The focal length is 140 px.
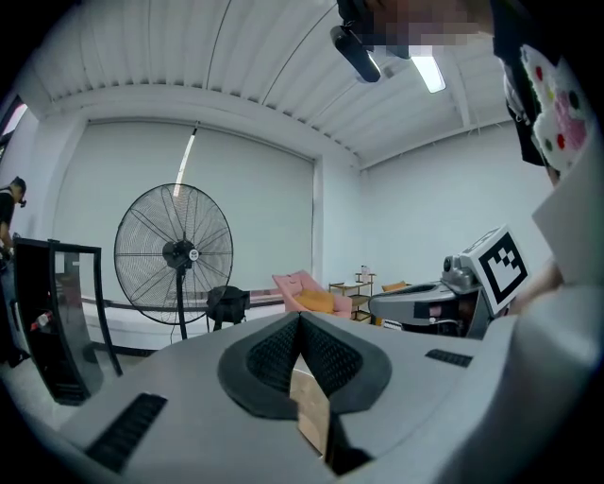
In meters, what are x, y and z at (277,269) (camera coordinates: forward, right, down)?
(1.743, -0.275, 0.341)

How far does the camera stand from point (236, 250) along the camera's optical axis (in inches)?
58.94

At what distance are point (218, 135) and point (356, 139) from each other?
2.064 metres

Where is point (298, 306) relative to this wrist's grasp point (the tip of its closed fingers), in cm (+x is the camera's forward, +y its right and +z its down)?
(101.2, -1.9, 48.0)

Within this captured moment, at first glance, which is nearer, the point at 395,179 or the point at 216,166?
the point at 216,166

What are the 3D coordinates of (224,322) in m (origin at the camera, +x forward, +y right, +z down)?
(1.154, -0.719, 0.762)

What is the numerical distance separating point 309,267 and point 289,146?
5.861ft

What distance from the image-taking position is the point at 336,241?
2.013m

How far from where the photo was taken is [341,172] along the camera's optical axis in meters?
2.185

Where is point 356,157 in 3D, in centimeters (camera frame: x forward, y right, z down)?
(236.5, 106.6, -161.6)

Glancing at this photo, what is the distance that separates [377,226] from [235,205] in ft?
7.165

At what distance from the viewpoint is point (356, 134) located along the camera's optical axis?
1.860 metres

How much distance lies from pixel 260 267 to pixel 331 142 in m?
2.224

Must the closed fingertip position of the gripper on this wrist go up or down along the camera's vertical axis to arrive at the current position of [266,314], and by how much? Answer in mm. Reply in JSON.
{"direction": "down", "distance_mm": 748}

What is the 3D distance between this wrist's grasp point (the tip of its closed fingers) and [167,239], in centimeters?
89.9

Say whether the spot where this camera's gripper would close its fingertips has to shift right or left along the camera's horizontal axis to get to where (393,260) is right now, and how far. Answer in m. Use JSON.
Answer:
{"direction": "right", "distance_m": 1.450}

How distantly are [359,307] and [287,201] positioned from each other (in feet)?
6.577

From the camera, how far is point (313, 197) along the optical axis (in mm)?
2091

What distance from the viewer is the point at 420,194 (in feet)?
5.520

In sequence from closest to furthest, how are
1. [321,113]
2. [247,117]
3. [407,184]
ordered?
[247,117], [321,113], [407,184]

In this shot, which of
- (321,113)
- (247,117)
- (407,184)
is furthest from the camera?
(407,184)

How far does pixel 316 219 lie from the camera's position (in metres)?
2.015

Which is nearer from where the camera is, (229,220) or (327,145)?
(229,220)

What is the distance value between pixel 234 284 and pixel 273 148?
1.843 metres

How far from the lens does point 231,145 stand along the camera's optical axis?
1.479 meters

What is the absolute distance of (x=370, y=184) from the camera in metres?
2.377

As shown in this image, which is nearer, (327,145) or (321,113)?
(321,113)
